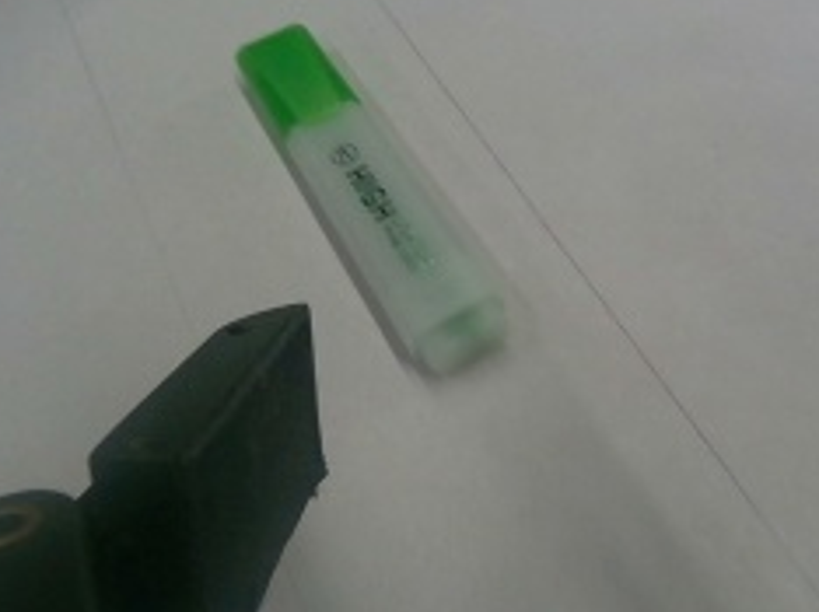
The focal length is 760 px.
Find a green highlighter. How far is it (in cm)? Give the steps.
Pixel: (421, 271)
Edge pixels: (327, 226), (413, 166)
Size in the image = √((413 − 327)² + (226 − 166)²) = 105 px
Actual size ≈ 2.7 cm
Depth = focal length × actual size / size in the image = 760 × 2.7 / 105 = 19.5 cm
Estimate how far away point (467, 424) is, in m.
0.175
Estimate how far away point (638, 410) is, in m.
0.175
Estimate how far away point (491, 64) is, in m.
0.229
